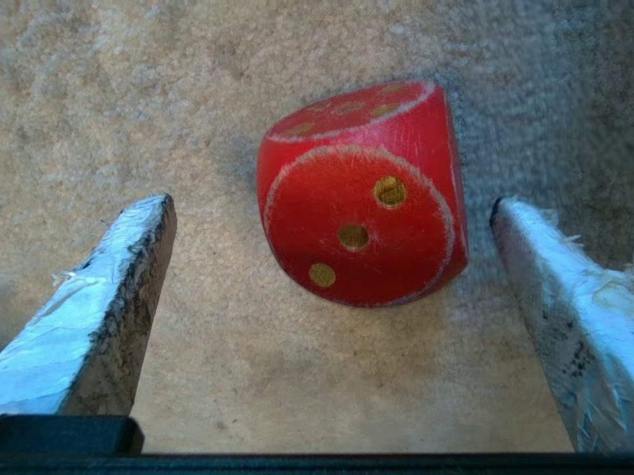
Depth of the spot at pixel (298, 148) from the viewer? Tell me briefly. 4.0 inches.
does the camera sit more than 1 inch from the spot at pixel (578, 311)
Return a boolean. True
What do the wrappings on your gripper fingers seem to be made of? Worn, silvery tape or foil
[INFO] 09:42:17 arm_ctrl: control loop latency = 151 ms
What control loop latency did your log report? 151 ms
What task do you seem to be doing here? I seem to be lining up my gripper to grasp a red die.
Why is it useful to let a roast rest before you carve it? Resting lets the juices settle so that the meat stays moist when it is cut.
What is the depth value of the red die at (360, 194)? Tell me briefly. The camera is 3.9 inches from the red die at (360, 194).
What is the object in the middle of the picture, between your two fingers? A red die with gold dots
